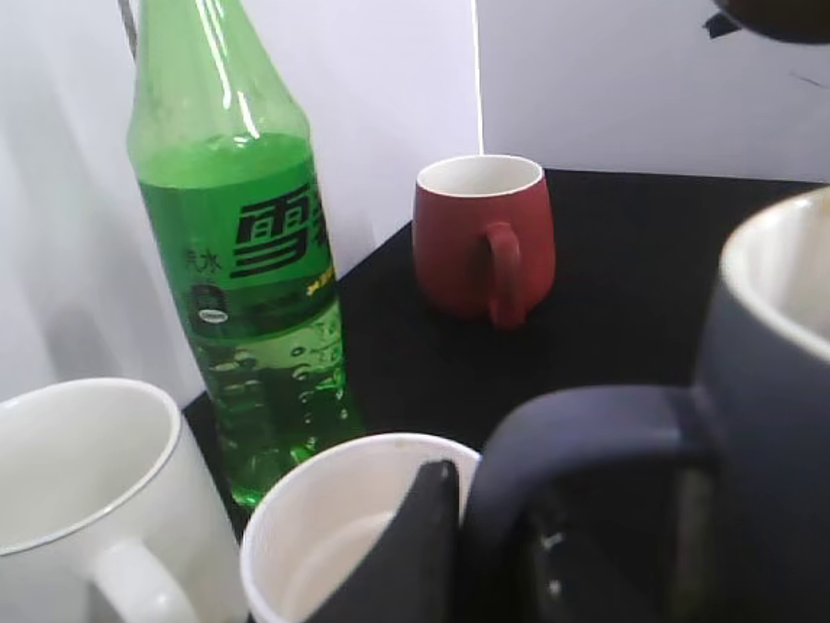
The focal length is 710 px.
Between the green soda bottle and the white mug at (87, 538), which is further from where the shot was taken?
Depth comparison of the white mug at (87, 538) and the green soda bottle: the farther is the green soda bottle.

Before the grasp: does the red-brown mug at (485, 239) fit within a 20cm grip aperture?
Yes.

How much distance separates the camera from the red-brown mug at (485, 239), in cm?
The distance between the lens and the red-brown mug at (485, 239) is 41.0cm.

